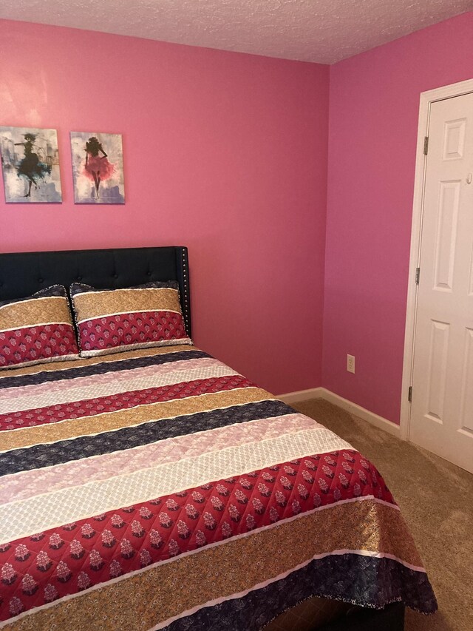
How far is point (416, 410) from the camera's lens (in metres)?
3.12

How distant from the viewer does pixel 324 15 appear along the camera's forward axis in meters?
2.56

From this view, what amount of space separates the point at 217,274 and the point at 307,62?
61.3 inches

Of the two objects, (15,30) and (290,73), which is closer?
(15,30)

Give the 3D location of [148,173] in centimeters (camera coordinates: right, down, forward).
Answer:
(-54, -87, 309)

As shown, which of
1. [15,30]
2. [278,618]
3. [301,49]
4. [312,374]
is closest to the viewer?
[278,618]

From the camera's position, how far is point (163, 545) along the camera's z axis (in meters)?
1.31

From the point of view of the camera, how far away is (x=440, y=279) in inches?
113

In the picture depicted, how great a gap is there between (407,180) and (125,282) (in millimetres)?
1793

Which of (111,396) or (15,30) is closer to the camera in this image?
(111,396)

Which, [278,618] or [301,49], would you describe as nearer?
[278,618]

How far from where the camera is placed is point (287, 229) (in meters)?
3.59

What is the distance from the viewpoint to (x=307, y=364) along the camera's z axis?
12.7 ft

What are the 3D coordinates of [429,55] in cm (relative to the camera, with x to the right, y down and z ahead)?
(105, -142, 275)

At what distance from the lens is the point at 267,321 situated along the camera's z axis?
365cm

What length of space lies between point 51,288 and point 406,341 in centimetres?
212

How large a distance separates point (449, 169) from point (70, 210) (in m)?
2.13

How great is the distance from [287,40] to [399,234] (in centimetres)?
133

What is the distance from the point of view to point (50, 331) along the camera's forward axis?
254cm

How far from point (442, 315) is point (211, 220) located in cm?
155

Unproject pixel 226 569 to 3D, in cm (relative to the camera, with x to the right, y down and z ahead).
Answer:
(-3, 69, 138)

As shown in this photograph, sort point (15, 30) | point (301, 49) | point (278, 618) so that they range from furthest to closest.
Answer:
point (301, 49), point (15, 30), point (278, 618)

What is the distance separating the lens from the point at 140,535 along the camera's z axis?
130 centimetres
